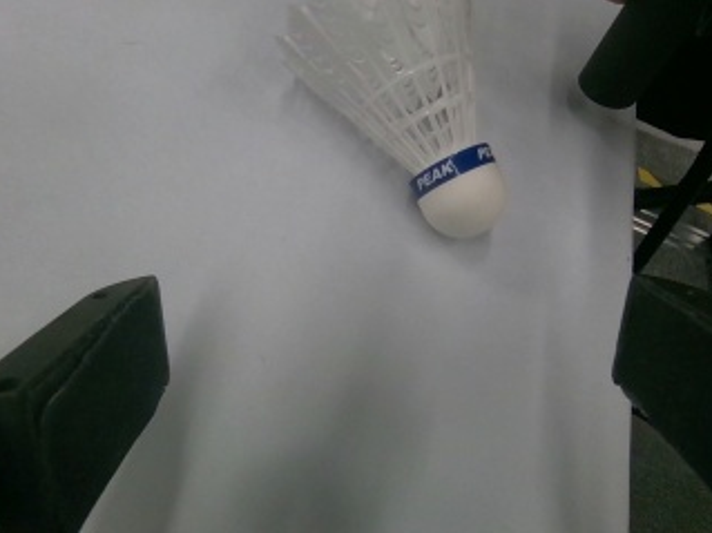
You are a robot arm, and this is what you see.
Q1. What's the distance to the spot at (396, 21) from the camera position?
A1. That's 0.126 metres.

Q2. I'd like the distance from the camera to the spot at (126, 239).
A2. 0.125 metres from the camera.

Q3. In this picture, how far from the camera is the spot at (362, 79)?
A3. Estimated at 0.135 metres.

Q4. Distance of the spot at (445, 478) from camera < 0.2 metres? (Y/N)
A4. Y

Q5. Is the spot at (201, 59) or is the spot at (59, 190) the farther one from the camera?
A5. It's the spot at (201, 59).

Q6. i need the depth for the spot at (311, 427)
A6. 0.117 metres from the camera.

